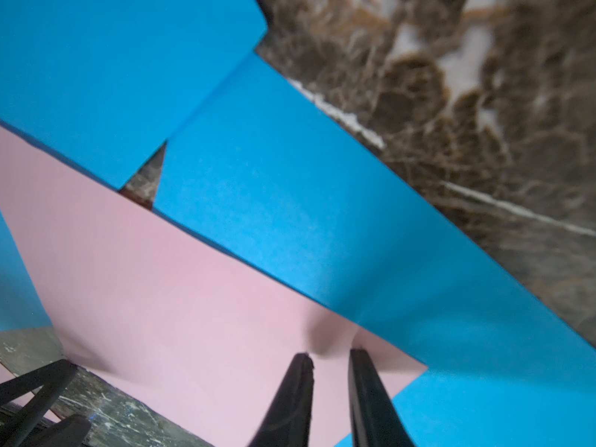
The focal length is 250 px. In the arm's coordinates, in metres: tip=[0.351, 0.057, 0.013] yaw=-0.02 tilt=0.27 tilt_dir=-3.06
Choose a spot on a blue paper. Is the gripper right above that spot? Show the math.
Blue paper: at (94, 75)
Spot straight below the gripper: (332, 357)
Error right in the picture ≈ -0.066 m
Error up in the picture ≈ 0.091 m
Picture right, in the arm's axes = (cos(yaw), sin(yaw)) = (cos(-0.02), sin(-0.02)) = (1.000, -0.020)
Picture up, in the arm's axes = (-sin(yaw), cos(yaw)) = (0.020, 1.000)
Move = error right × picture right + error up × picture up = -0.066 × (1.000, -0.020) + 0.091 × (0.020, 1.000) = (-0.064, 0.092) m
Goal = tip + move = (0.351, 0.057) + (-0.064, 0.092) = (0.287, 0.149) m
Length of the move = √((-0.064)² + 0.092²) = 0.112 m
Lined up (within 0.02 m)? 0.112 ≥ 0.02, so no
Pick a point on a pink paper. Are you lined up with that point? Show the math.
Pink paper: at (178, 323)
Spot straight below the gripper: (332, 357)
Error right in the picture ≈ -0.069 m
Error up in the picture ≈ 0.001 m
Picture right, in the arm's axes = (cos(yaw), sin(yaw)) = (cos(-0.02), sin(-0.02)) = (1.000, -0.020)
Picture up, in the arm's axes = (-sin(yaw), cos(yaw)) = (0.020, 1.000)
Move = error right × picture right + error up × picture up = -0.069 × (1.000, -0.020) + 0.001 × (0.020, 1.000) = (-0.069, 0.002) m
Goal = tip + move = (0.351, 0.057) + (-0.069, 0.002) = (0.282, 0.059) m
Length of the move = √((-0.069)² + 0.002²) = 0.069 m
Lined up (within 0.02 m)? 0.069 ≥ 0.02, so no
